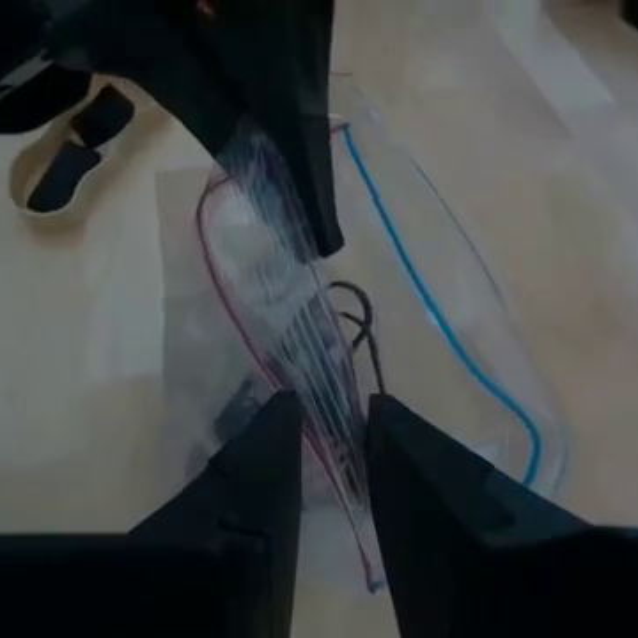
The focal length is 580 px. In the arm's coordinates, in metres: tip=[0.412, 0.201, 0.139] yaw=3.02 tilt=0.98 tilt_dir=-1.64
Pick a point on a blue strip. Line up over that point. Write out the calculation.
Blue strip: at (482, 378)
Going straight down, the gripper lands at: (327, 577)
Offset right in the picture ≈ 0.075 m
Offset up in the picture ≈ 0.085 m
Picture right, in the arm's axes = (cos(yaw), sin(yaw)) = (cos(3.02), sin(3.02)) = (-0.993, 0.121)
Picture up, in the arm's axes = (-sin(yaw), cos(yaw)) = (-0.121, -0.993)
Move = offset right × picture right + offset up × picture up = 0.075 × (-0.993, 0.121) + 0.085 × (-0.121, -0.993) = (-0.085, -0.075) m
New position = tip + move = (0.412, 0.201) + (-0.085, -0.075) = (0.327, 0.126) m
Distance to move = √((-0.085)² + (-0.075)²) = 0.113 m
Lined up before moving (within 0.02 m)? 0.113 ≥ 0.02, so no
